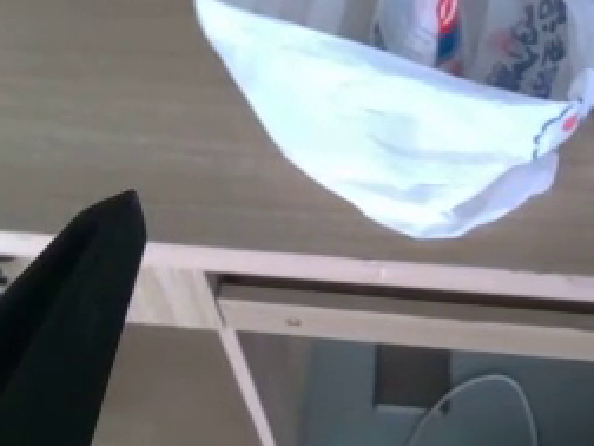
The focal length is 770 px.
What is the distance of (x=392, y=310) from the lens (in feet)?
1.872

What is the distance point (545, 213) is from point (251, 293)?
8.81 inches

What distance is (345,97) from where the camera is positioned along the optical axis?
1.443ft

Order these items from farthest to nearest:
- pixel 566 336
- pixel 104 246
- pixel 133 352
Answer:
pixel 133 352, pixel 566 336, pixel 104 246

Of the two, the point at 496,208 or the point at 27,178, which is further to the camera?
the point at 27,178

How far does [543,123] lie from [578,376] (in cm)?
84.4

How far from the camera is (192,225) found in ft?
1.657

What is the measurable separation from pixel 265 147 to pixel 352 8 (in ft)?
0.443

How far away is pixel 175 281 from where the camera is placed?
1.873 feet

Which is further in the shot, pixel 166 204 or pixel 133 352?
pixel 133 352

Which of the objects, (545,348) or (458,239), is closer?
(458,239)

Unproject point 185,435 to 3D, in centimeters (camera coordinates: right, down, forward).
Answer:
(-14.8, 28.6, 105.0)

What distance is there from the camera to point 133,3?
25.05 inches

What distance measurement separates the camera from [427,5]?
0.475 m

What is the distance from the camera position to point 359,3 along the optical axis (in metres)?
0.589

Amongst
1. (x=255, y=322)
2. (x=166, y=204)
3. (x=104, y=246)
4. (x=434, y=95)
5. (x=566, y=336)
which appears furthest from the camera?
(x=255, y=322)

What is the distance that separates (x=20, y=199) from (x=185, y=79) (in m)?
0.146

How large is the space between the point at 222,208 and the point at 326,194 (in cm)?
6.8

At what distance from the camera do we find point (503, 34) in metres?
0.572

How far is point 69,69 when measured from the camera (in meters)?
0.595

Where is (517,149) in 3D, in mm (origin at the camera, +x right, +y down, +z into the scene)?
(129, -42, 444)

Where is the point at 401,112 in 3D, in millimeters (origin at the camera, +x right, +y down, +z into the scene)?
(60, -62, 436)

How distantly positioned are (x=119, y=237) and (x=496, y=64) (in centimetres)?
48.7
